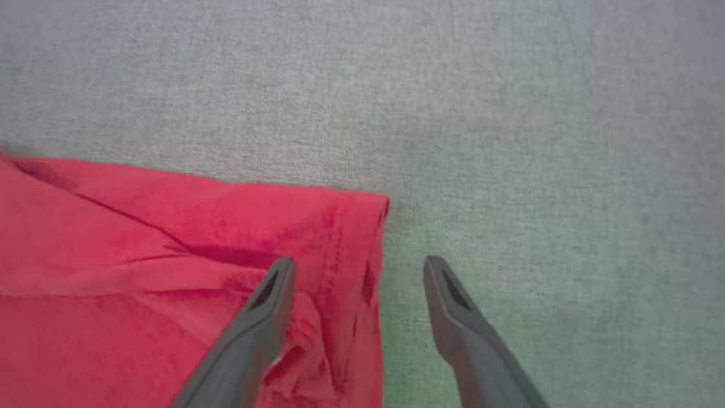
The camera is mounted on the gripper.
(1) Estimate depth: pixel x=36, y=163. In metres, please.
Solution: Depth: 0.141 metres.
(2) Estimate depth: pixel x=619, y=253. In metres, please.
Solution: 0.136 metres, roughly.
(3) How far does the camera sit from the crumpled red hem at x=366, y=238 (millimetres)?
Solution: That's 125 millimetres.
